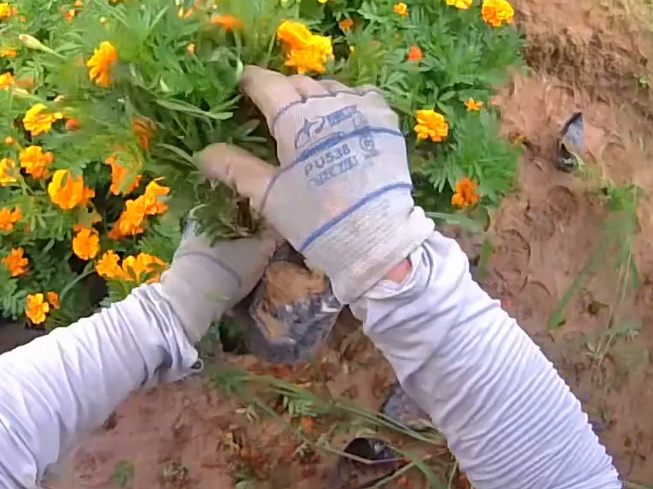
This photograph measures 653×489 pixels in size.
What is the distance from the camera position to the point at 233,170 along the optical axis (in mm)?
295

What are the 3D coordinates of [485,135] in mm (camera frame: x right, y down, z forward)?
(163, -106, 513)

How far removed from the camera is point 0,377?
0.285 m

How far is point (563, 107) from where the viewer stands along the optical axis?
880 millimetres

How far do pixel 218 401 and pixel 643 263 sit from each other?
731 mm

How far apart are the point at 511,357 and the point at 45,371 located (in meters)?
0.284

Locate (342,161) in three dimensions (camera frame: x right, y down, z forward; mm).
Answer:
(8, -41, 263)

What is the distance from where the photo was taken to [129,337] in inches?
13.09

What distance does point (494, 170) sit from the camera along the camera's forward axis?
51.1cm

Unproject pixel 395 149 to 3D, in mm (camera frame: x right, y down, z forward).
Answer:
(39, -51, 288)

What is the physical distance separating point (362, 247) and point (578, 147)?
716 mm

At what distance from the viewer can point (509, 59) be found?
0.582 m

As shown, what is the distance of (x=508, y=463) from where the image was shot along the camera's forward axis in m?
0.289

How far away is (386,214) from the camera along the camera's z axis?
0.891 feet

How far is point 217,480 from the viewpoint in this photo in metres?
0.647

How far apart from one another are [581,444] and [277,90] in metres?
0.273

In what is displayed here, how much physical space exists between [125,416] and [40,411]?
43.1 centimetres
